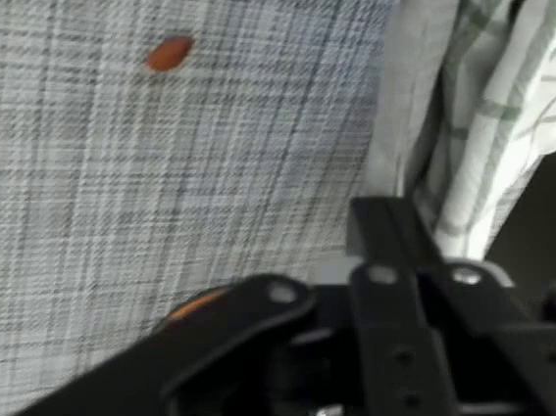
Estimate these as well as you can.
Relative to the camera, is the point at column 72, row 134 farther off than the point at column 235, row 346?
yes

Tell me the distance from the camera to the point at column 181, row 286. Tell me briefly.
Around 13.4 inches.

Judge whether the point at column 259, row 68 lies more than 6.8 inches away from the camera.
yes

